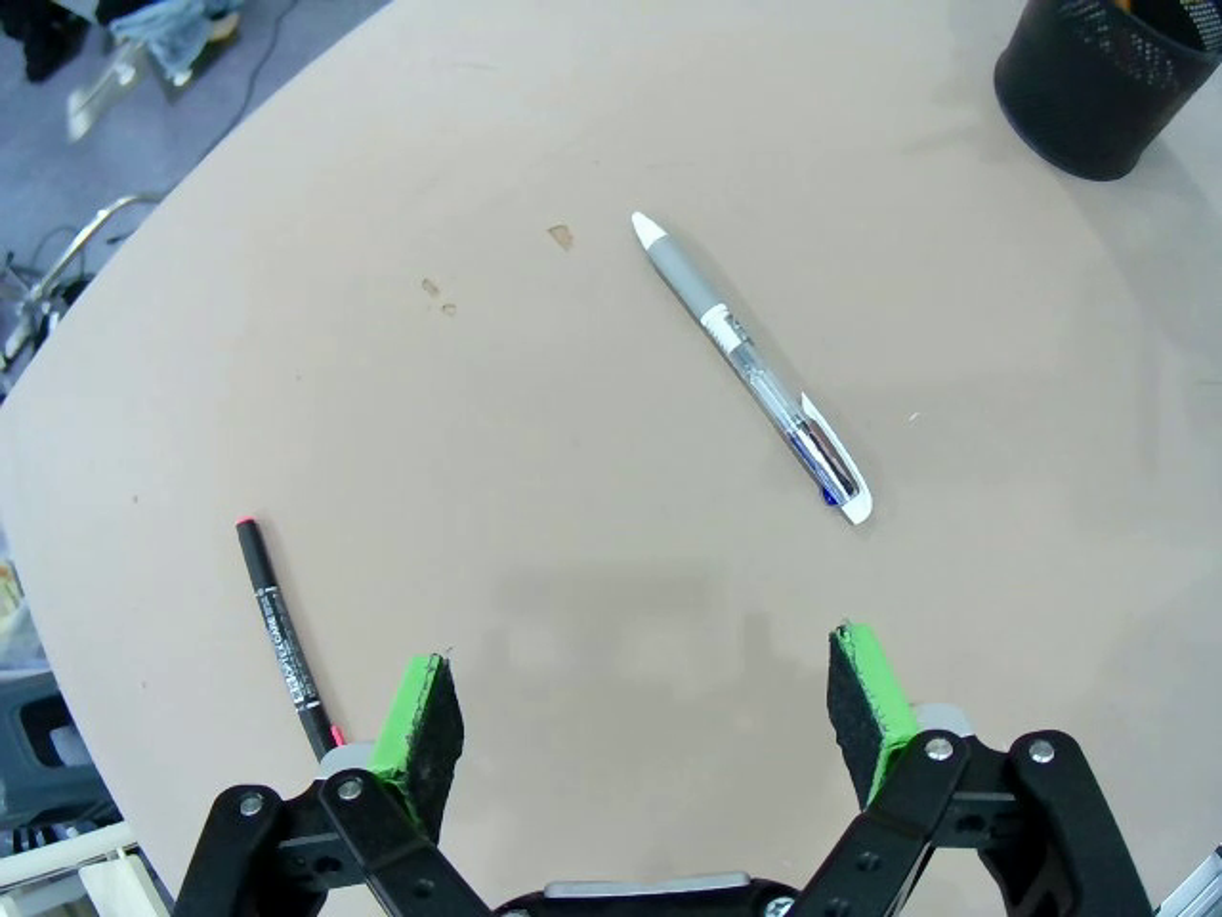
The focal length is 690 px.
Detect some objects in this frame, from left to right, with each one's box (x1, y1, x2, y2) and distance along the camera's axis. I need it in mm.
1. black marker pen: [237, 518, 344, 760]; 253 mm
2. white and gray pen: [632, 212, 873, 523]; 238 mm
3. black mesh pen holder: [995, 0, 1222, 180]; 182 mm

